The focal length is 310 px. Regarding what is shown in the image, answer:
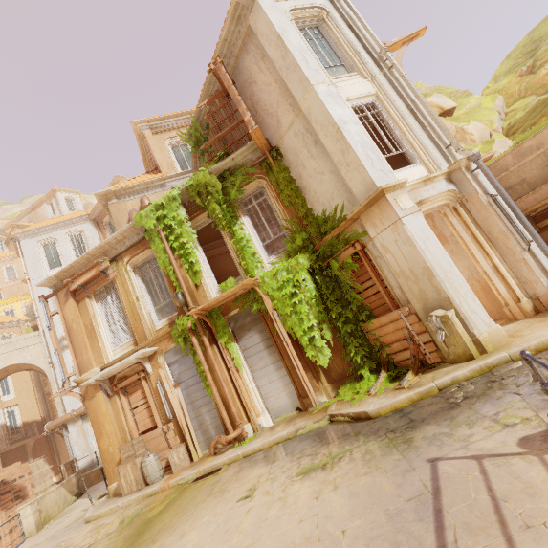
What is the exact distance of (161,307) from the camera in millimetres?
12270

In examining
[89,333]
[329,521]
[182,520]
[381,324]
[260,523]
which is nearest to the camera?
[329,521]

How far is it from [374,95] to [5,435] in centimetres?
3877

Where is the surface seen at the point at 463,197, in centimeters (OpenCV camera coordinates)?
(536, -216, 888)

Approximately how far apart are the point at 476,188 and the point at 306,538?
906cm

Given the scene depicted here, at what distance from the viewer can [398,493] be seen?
3754 mm

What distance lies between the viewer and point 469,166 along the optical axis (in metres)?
8.88

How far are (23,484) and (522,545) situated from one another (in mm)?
28474

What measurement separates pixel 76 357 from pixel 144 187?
8.95m

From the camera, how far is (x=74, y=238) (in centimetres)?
2679

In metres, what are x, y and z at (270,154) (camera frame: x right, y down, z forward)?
(-0.15, -4.25, 10.96)

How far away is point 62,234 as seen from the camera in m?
26.8

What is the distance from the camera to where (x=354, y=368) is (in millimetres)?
9548

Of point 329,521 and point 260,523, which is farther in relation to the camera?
point 260,523

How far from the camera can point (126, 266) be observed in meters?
12.5

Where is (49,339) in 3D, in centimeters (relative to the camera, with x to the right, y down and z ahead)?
(-1777, 522, 2356)

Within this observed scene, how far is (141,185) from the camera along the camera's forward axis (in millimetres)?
15908

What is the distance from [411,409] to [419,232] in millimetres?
4121

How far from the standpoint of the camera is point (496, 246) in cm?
855

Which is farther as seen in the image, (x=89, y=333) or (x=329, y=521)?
(x=89, y=333)

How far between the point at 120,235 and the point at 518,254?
13313 mm

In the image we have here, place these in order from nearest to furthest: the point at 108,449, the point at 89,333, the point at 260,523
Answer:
the point at 260,523 → the point at 108,449 → the point at 89,333

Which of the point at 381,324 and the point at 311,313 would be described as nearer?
the point at 381,324
